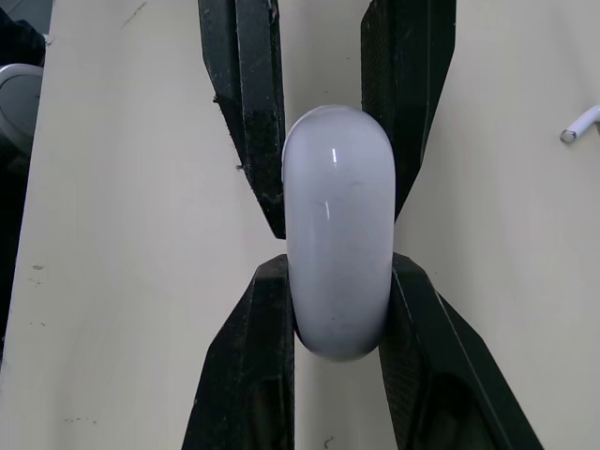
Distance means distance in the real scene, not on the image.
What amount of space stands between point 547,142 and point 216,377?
0.590ft

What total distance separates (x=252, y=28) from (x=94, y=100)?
0.466ft

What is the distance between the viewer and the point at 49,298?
0.502 feet

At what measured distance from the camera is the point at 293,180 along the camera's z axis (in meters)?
0.07

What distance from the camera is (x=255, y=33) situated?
2.72 inches

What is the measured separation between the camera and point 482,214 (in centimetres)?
15.9

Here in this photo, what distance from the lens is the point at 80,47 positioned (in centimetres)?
18.3

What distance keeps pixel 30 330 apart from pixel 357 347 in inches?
5.83

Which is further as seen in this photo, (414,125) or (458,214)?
(458,214)

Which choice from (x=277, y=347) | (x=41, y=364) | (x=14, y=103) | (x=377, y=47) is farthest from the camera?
(x=14, y=103)

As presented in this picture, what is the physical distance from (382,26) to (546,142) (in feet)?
0.43

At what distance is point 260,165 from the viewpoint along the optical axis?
2.94 inches

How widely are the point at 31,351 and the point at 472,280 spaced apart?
7.27 inches

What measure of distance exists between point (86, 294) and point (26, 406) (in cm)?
4.7

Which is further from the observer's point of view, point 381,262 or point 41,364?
point 41,364

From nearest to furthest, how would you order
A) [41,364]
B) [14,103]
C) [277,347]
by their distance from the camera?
[277,347]
[41,364]
[14,103]

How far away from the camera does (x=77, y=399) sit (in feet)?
0.47

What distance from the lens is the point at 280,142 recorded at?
76 mm

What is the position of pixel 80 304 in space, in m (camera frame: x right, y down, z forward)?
(-0.093, 0.032, 0.152)

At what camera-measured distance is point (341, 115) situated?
2.71 inches

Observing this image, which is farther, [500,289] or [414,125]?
[500,289]

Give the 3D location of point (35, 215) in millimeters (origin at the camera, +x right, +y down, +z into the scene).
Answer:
(-119, -5, 162)

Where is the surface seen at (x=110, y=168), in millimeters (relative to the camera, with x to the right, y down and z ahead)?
(-88, -27, 166)
